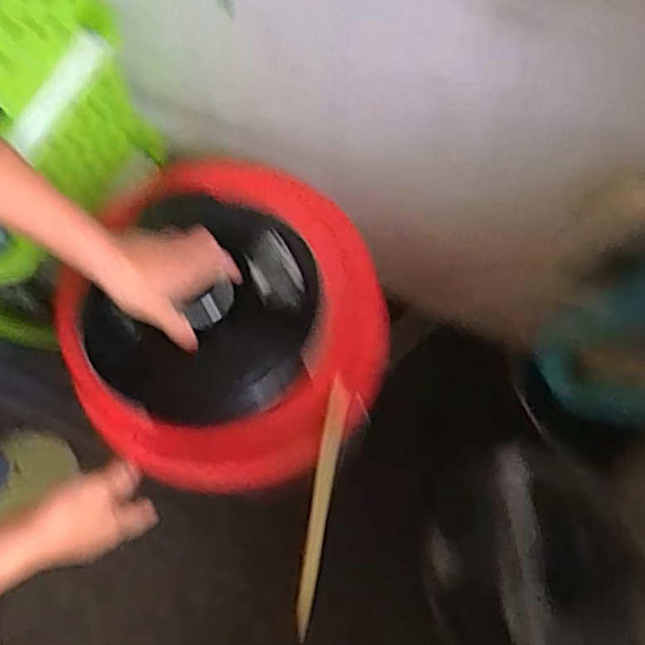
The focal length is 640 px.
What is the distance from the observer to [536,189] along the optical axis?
0.754 metres

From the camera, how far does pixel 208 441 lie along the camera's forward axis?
0.675 metres

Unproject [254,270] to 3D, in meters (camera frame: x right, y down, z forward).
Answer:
(-0.072, -0.054, 0.668)

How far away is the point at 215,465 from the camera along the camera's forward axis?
68.3cm

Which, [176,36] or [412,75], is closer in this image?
[412,75]

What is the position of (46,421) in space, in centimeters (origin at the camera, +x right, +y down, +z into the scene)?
(-45.6, 16.4, 105.5)

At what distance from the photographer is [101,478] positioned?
520mm

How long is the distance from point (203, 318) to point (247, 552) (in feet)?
1.568

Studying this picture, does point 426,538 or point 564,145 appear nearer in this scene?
point 564,145

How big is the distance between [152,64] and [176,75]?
0.114 feet

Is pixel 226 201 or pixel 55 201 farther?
pixel 226 201

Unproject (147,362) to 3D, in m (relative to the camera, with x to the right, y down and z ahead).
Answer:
(-0.183, 0.042, 0.665)

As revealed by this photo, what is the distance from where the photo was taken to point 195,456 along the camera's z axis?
679 mm

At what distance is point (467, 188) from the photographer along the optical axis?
815 mm

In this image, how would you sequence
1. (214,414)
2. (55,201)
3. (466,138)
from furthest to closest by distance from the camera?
(466,138)
(214,414)
(55,201)

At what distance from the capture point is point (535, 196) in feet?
2.507

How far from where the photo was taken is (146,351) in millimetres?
664

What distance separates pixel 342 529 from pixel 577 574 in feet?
1.121

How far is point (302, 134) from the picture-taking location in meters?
0.861

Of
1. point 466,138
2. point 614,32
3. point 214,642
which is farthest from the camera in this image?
point 214,642

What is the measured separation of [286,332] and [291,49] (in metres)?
0.337

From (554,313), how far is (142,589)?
71.7 centimetres

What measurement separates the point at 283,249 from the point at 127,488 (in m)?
0.290
